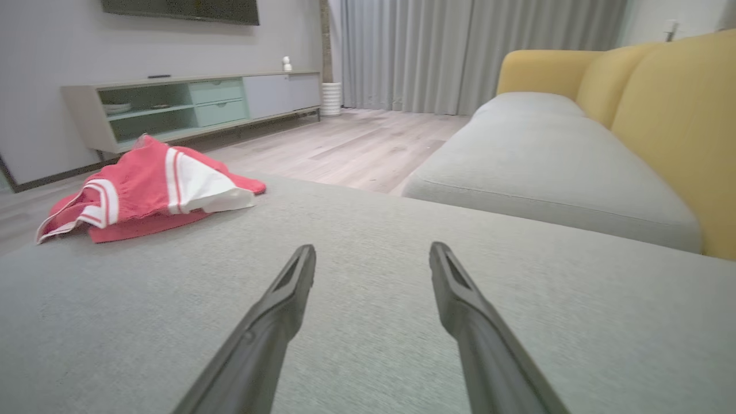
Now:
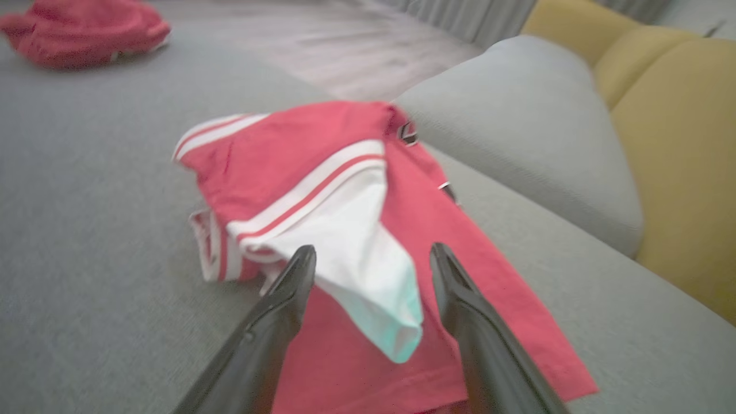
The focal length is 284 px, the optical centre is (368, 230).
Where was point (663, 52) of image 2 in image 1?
[635, 66]
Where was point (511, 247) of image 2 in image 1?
[574, 273]
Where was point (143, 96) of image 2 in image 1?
[216, 229]
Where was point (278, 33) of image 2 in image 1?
[293, 156]
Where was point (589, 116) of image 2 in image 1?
[592, 140]
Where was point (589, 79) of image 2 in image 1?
[576, 110]
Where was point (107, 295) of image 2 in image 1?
hidden
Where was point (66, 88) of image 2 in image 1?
[155, 236]
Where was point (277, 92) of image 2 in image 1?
[317, 199]
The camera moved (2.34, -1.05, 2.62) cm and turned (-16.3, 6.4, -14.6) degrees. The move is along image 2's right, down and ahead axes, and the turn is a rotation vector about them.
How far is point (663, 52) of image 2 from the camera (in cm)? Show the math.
Same point in image 1: (635, 66)
Lens distortion: too large to triangulate
Depth ~ 104.8 cm
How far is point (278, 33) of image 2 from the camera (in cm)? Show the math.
Same point in image 1: (293, 156)
Lens distortion: small
Corrected for the turn = (293, 156) rotated by (16.3, -6.4, 14.6) degrees = (281, 31)
Parallax in x = 281 - 278 = 3 px, too small to triangulate
Depth ~ 166.5 cm
